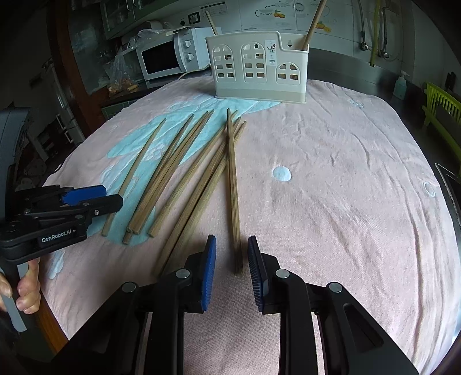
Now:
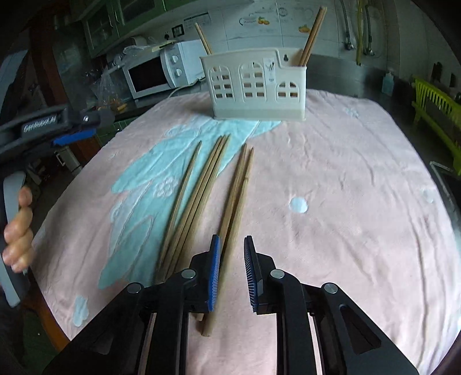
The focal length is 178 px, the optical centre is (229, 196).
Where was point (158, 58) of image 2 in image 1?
[171, 42]
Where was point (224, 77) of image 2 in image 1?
[226, 57]
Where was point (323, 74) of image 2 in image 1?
[338, 72]
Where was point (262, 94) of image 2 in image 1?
[262, 75]
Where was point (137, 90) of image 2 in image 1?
[149, 72]
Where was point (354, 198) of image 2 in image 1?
[345, 175]
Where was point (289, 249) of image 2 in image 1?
[263, 214]
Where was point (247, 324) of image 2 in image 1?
hidden
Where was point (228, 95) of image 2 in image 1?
[229, 75]
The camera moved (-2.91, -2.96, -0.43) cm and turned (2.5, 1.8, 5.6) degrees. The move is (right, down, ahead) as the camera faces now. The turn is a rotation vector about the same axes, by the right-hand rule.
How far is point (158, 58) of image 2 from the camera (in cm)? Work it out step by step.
Match in image 1: (171, 42)
Lens distortion: too large to triangulate
Estimated depth ≈ 63.6 cm
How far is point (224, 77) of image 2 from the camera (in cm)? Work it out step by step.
Match in image 1: (226, 57)
Lens distortion: too large to triangulate
Estimated depth ≈ 27.9 cm
